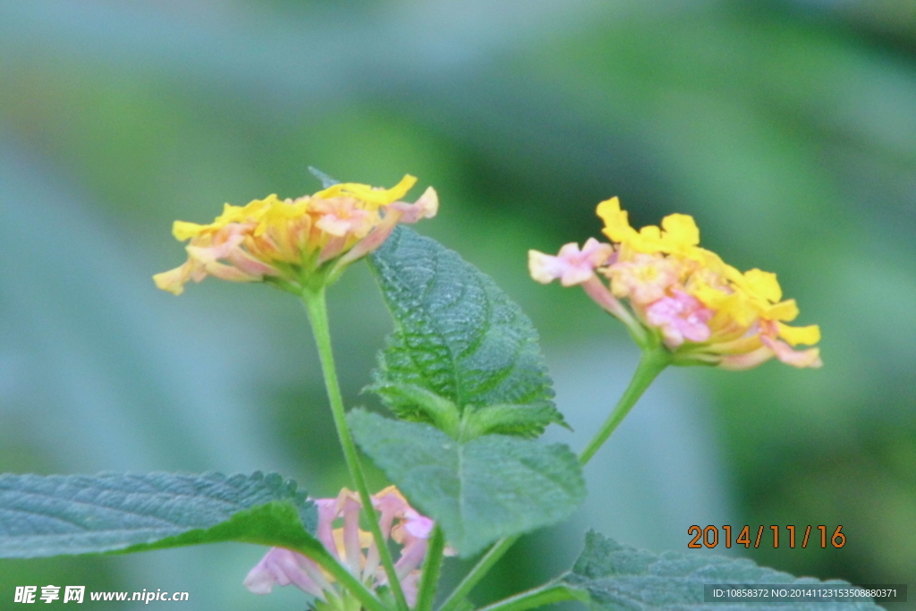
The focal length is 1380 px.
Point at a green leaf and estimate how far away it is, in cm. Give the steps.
Location: (472, 479)
Opposite edges: (359, 445), (575, 506)
Size in pixels = √((575 - 359)² + (506 - 445)²) = 224 px
Actual size ≈ 2.1 cm
Depth = focal length · actual size / size in pixels = 1380 · 2.1 / 224 = 12.9 cm
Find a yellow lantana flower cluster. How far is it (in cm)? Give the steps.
Location: (682, 293)
Opposite edges: (531, 252), (817, 351)
Size in pixels = √((817 - 531)² + (351 - 252)²) = 303 px
Actual size ≈ 3.2 cm
Depth = focal length · actual size / size in pixels = 1380 · 3.2 / 303 = 14.6 cm
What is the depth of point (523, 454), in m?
0.133
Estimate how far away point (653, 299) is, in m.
0.141
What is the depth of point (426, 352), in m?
0.152
